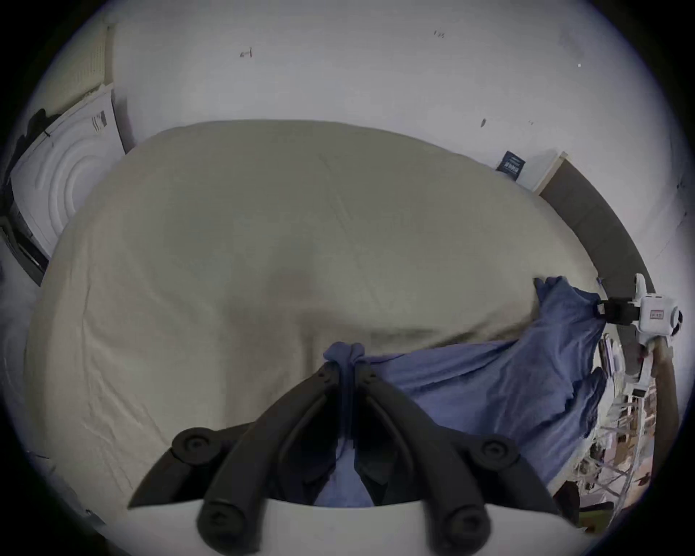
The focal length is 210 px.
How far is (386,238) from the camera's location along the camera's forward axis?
28.9 centimetres

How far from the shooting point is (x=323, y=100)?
55.7cm

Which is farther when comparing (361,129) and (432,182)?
(361,129)

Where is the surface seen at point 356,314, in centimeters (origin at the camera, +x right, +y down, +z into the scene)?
(0.9, 3.8, 21.7)

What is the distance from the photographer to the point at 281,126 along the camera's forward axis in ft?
1.70

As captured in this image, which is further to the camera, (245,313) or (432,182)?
(432,182)

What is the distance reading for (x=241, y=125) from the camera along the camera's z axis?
1.665 feet

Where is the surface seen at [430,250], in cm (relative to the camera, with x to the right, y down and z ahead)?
(12.6, -4.4, 29.5)

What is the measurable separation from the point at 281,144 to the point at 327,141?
0.12 metres

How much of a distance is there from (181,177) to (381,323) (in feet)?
1.56

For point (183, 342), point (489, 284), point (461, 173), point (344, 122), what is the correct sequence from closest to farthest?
point (183, 342)
point (489, 284)
point (461, 173)
point (344, 122)

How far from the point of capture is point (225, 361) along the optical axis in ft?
0.54

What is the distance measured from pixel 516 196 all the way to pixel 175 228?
3.385 ft

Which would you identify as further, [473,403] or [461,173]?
[461,173]

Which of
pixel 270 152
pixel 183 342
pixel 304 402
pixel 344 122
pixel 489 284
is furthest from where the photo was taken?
pixel 344 122

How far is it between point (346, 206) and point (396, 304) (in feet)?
0.57

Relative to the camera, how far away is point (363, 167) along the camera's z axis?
40.5 cm

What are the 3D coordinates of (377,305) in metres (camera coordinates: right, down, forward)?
(0.033, 0.030, 0.227)

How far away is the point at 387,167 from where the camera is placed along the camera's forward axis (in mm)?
431

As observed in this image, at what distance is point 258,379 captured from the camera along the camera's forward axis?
0.539 ft

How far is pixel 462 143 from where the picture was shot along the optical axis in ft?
2.30

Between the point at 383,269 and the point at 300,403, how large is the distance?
8.10 inches

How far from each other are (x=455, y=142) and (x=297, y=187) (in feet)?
2.69
